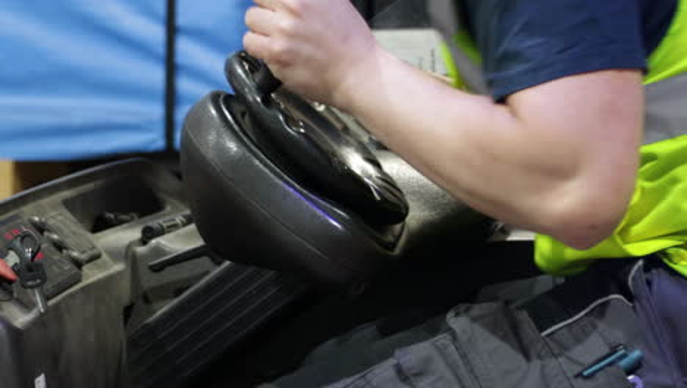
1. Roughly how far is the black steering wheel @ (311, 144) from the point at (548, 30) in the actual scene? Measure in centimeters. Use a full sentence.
The straight-line distance between the black steering wheel @ (311, 144) and the point at (548, 30) is 30.2 cm.
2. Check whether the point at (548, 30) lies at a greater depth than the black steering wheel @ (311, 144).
nope
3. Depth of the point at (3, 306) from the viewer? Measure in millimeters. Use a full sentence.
The distance between the lens and the point at (3, 306) is 1127 mm.
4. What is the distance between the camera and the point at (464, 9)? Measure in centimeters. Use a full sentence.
The point at (464, 9) appears at a camera distance of 92.5 cm.
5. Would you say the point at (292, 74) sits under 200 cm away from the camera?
yep
